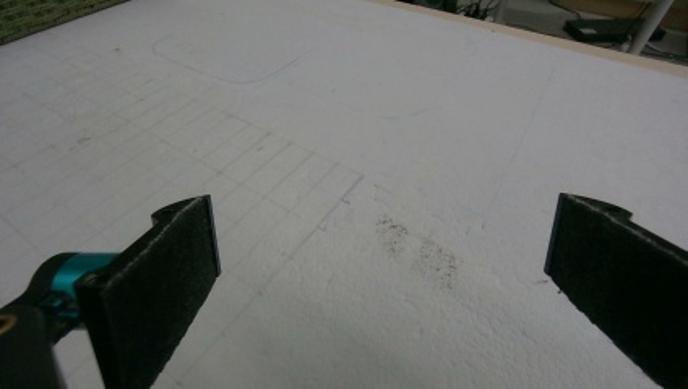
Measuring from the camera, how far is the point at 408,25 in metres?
0.372

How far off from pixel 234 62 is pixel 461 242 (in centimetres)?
25.4

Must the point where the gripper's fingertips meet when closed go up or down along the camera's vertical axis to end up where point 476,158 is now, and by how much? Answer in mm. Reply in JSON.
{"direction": "up", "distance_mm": 30}

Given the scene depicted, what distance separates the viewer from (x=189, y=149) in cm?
23.5

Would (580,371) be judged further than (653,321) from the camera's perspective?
Yes

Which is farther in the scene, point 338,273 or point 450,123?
point 450,123

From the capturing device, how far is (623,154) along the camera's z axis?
0.231 m

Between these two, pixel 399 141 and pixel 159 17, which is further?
pixel 159 17

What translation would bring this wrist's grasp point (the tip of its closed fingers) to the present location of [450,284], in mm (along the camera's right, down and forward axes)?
(42, 37, 56)

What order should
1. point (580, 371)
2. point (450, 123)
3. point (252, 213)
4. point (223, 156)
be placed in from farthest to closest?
1. point (450, 123)
2. point (223, 156)
3. point (252, 213)
4. point (580, 371)

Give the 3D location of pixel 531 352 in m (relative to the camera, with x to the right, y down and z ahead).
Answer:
(0.079, 0.066, 0.147)

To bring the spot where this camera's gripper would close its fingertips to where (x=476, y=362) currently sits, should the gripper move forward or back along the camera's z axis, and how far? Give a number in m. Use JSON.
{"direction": "forward", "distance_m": 0.032}

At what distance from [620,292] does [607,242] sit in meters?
0.010

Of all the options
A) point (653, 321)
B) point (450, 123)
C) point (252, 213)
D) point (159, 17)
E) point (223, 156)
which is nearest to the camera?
point (653, 321)

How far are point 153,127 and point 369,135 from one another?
6.11 inches

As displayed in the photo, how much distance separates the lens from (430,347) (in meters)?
0.148

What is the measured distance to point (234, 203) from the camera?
0.667 feet

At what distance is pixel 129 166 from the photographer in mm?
225

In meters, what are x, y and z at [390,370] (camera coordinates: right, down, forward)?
(0.019, 0.072, 0.142)

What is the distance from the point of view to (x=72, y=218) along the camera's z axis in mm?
196

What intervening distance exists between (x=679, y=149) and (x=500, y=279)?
0.176 meters

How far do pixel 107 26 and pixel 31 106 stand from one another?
0.493 feet

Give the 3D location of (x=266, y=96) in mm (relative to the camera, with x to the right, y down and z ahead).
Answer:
(-61, -78, 280)

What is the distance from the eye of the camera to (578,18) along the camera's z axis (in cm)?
197.1

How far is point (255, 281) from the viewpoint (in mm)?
170

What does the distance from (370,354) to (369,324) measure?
12mm

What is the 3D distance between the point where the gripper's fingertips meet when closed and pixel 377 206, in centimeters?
8.9
